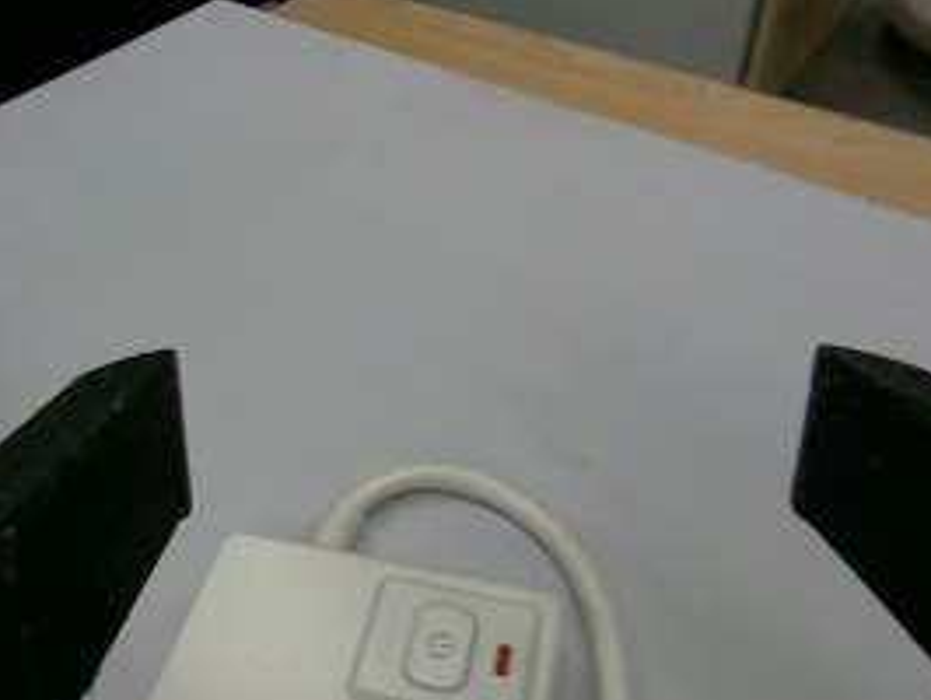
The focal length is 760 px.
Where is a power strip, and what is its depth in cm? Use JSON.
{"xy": [348, 652], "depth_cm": 16.8}
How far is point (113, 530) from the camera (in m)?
0.08
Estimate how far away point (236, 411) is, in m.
0.25
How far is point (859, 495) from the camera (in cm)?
8.9
